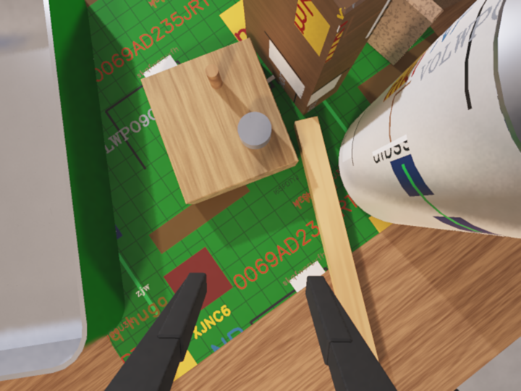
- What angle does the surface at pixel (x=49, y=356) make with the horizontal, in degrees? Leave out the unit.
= 90
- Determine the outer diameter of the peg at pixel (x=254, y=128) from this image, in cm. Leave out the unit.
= 1.8
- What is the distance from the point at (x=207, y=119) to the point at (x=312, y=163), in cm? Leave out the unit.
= 6.5
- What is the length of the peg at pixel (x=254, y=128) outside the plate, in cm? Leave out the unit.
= 0.9
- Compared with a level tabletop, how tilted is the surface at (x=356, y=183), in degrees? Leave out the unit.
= 90
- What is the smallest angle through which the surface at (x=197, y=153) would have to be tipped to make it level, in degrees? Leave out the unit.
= 0
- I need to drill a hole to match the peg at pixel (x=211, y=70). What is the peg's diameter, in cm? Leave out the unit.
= 0.7
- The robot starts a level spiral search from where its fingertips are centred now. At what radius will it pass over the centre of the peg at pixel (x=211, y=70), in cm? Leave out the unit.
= 10.4
